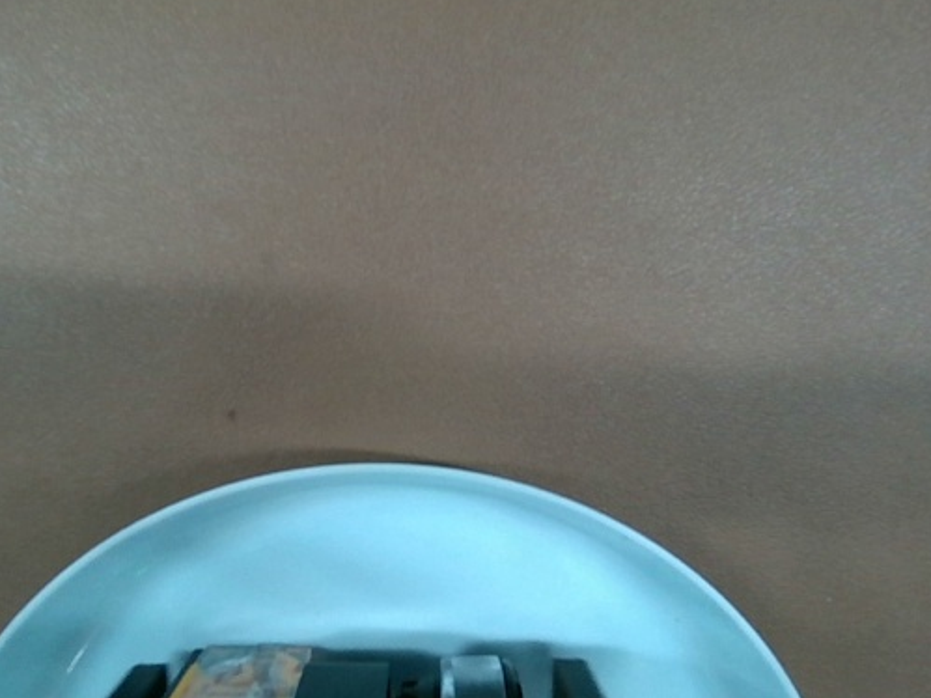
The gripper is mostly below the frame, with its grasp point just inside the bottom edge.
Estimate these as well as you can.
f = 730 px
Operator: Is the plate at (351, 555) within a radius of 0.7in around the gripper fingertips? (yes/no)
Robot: no
